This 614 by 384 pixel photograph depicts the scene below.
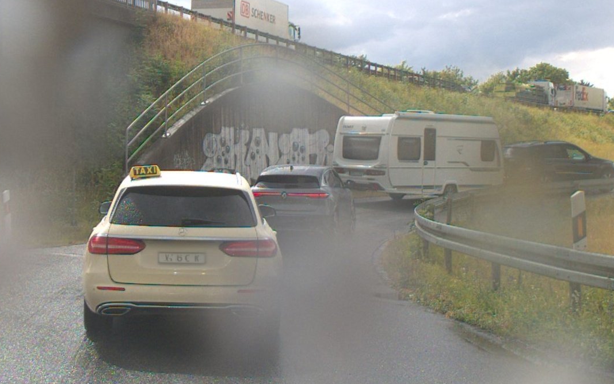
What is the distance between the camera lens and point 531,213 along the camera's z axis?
25263 millimetres

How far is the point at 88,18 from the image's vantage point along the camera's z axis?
3073 cm

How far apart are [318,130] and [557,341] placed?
24.4m

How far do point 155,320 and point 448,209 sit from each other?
14120 millimetres

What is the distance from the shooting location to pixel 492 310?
10.1m

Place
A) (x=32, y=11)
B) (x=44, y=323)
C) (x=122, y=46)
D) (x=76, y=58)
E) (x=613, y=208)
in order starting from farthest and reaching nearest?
(x=122, y=46) → (x=76, y=58) → (x=32, y=11) → (x=613, y=208) → (x=44, y=323)

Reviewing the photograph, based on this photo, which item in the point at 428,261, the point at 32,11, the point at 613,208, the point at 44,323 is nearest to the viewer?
the point at 44,323

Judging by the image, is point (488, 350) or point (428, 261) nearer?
point (488, 350)

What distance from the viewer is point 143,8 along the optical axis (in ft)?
112

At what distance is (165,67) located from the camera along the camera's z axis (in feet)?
98.7

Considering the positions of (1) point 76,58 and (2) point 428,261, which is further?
(1) point 76,58

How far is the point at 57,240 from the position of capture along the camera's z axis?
18.5 metres

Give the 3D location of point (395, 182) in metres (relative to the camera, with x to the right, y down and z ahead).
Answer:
(2.52, -0.26, 27.12)

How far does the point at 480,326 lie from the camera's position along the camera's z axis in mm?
9628

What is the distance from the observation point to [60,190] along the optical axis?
24897 millimetres

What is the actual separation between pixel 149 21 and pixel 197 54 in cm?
326

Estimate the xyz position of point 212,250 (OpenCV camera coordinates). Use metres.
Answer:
(-0.79, 0.47, 7.76)

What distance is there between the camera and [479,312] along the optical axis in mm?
10216

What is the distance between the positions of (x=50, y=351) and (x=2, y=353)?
1.30 ft

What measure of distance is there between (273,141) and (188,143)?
13.7 feet

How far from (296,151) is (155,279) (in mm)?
24179

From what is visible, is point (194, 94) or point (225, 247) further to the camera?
point (194, 94)

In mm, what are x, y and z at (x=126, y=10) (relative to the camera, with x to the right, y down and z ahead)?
(-6397, -6114, 32325)
